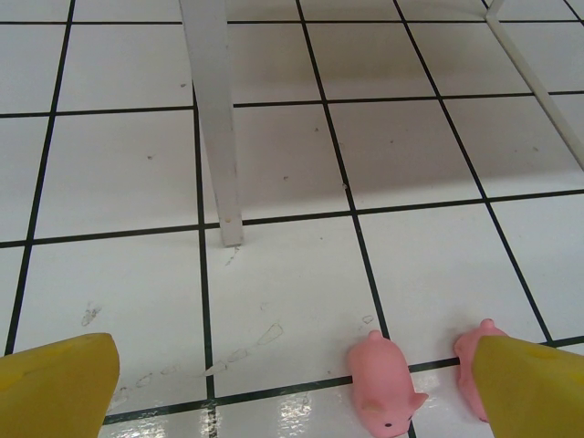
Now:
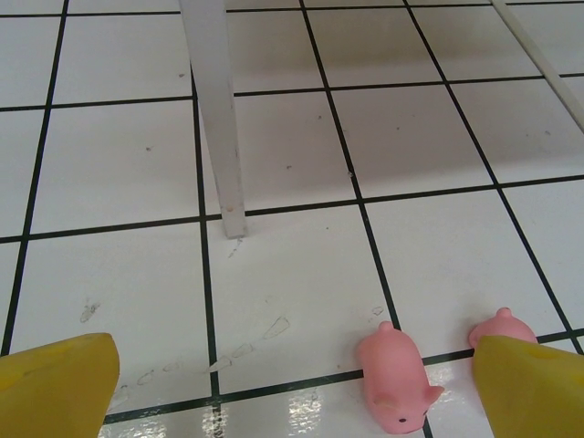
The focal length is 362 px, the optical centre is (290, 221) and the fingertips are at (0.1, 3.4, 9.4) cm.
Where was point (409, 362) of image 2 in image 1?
[396, 370]
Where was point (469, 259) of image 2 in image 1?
[456, 271]
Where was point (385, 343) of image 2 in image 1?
[374, 351]
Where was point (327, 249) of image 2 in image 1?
[320, 259]
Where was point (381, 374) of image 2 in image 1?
[369, 380]
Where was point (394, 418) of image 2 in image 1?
[380, 423]
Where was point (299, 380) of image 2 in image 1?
[291, 385]
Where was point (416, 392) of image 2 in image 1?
[402, 398]
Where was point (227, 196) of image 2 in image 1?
[225, 206]
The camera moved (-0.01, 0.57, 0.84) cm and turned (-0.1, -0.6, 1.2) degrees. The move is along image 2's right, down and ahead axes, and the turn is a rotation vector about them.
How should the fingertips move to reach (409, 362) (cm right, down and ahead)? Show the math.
Match in image 1: (396, 370)
Lens distortion: small
Corrected for the turn = (396, 370) rotated by (0.1, 0.6, -1.2) degrees = (403, 367)
Shift in x = 403 − 409 = -6 px, too small to triangulate
Depth ≈ 16.6 cm
Right of the camera = (x − centre x) × depth ÷ focal length = (409 − 290) × 16.6 ÷ 362 = 5.5 cm
Down from the camera = (y − centre y) × depth ÷ focal length = (362 − 221) × 16.6 ÷ 362 = 6.5 cm
Offset = (right, down, depth) − fingertips = (5.5, 6.5, 16.6) − (0.1, 3.4, 9.4) = (5.4, 3.1, 7.2) cm
Would the fingertips close on that exact spot? no
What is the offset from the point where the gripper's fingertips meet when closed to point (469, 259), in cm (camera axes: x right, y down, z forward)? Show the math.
Match in image 1: (456, 271)
Lens distortion: small
Corrected for the turn = (456, 271) rotated by (0.1, 0.6, -1.2) degrees = (462, 267)
Shift in y = 267 − 259 = 8 px, too small to triangulate
Depth ≈ 22.1 cm
Right of the camera = (x − centre x) × depth ÷ focal length = (469 − 290) × 22.1 ÷ 362 = 10.9 cm
Down from the camera = (y − centre y) × depth ÷ focal length = (259 − 221) × 22.1 ÷ 362 = 2.3 cm
Offset = (right, down, depth) − fingertips = (10.9, 2.3, 22.1) − (0.1, 3.4, 9.4) = (10.8, -1.1, 12.7) cm
Would the fingertips close on that exact spot? no
